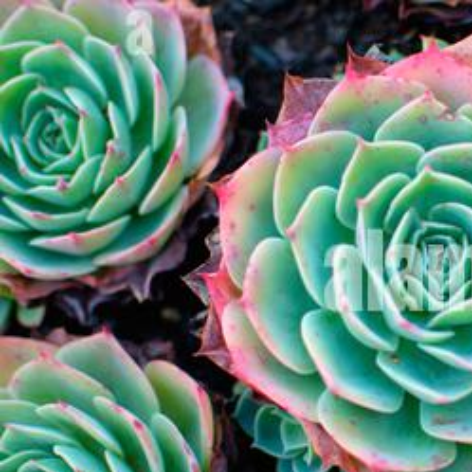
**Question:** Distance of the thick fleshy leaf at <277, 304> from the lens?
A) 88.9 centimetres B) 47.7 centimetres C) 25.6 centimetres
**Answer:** B

